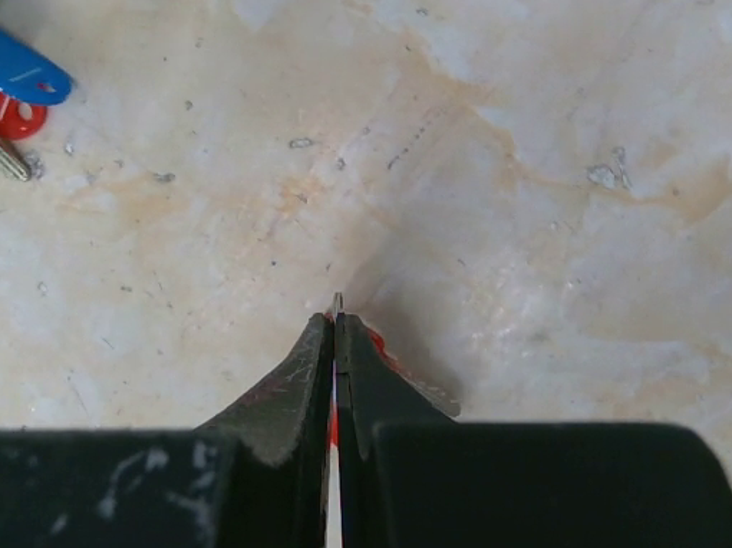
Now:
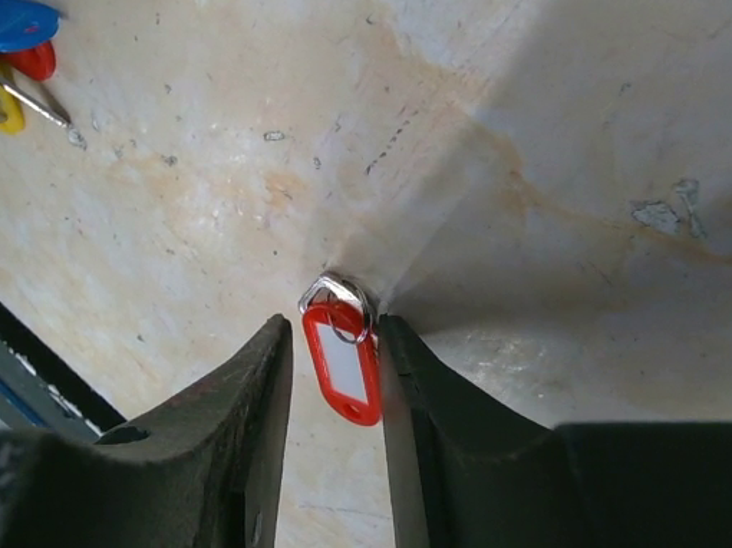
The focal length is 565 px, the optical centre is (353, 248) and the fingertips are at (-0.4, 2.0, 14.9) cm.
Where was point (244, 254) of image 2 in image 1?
[233, 272]
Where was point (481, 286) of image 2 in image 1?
[479, 255]
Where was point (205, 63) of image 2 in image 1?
[241, 81]
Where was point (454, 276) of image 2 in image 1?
[457, 252]
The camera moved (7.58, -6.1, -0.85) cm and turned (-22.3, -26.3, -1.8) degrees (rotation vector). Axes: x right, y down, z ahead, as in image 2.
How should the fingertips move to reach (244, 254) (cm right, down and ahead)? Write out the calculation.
Match in image 1: (233, 272)
Lens distortion: small
Corrected for the turn = (233, 272) rotated by (22.3, 26.3, 1.8) degrees = (504, 39)
Shift in x = 504 - 244 = 260 px
Pixels from centre = 504 - 353 = 151 px
Depth = (focal length * move right - pixels from centre * move ahead) / shift = (565 * 7.58 - 151 * (-0.85)) / 260 = (4282.7 - (-128.35)) / 260 = 4411.05 / 260 = 17.0 cm
Right of the camera = (x - centre x) * depth / focal length = (244 - 353) * 17.0 / 565 = -3.3 cm
Down from the camera = (y - centre y) * depth / focal length = (254 - 248) * 17.0 / 565 = 0.2 cm
From the fingertips = (right, down, depth) - fingertips = (-3.3, 0.2, 17.0) - (-0.4, 2.0, 14.9) = (-2.9, -1.8, 2.1) cm
If I closed now, would that point be between the fingertips? no
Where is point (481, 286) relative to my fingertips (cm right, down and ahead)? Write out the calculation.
Match in image 1: (479, 255)
Lens distortion: small
Corrected for the turn = (479, 255) rotated by (22.3, 26.3, 1.8) degrees = (844, 0)
Shift in x = 844 - 481 = 363 px
Pixels from centre = 844 - 353 = 491 px
Depth = (focal length * move right - pixels from centre * move ahead) / shift = (565 * 7.58 - 491 * (-0.85)) / 363 = (4282.7 - (-417.35)) / 363 = 4700.05 / 363 = 12.9 cm
Right of the camera = (x - centre x) * depth / focal length = (481 - 353) * 12.9 / 565 = 2.9 cm
Down from the camera = (y - centre y) * depth / focal length = (286 - 248) * 12.9 / 565 = 0.9 cm
From the fingertips = (right, down, depth) - fingertips = (2.9, 0.9, 12.9) - (-0.4, 2.0, 14.9) = (3.3, -1.1, -2.0) cm
If I closed now, would that point be between the fingertips? no
